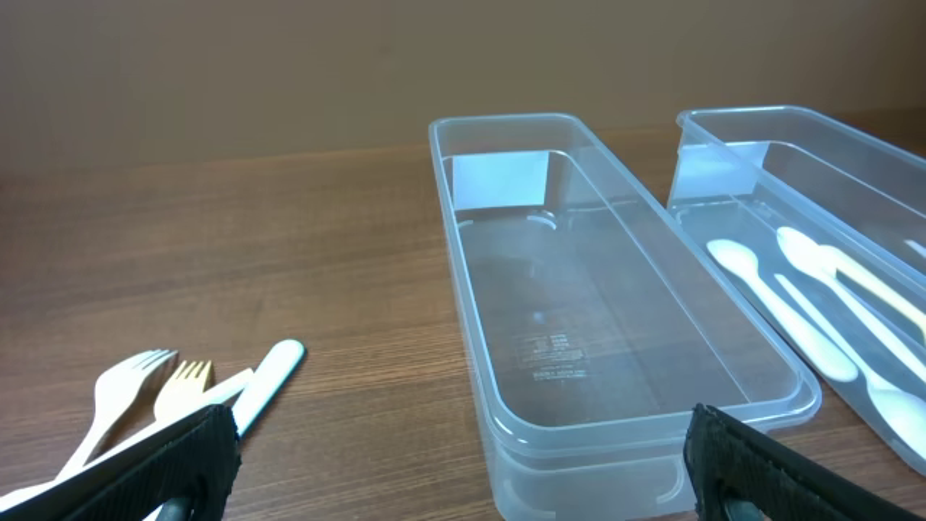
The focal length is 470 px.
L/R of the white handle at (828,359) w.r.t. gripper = right
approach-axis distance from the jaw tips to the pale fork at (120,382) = 15 cm
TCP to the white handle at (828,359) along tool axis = 18 cm
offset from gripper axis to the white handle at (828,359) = right 24 cm, down 12 cm
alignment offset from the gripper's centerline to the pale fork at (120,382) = left 21 cm, down 12 cm
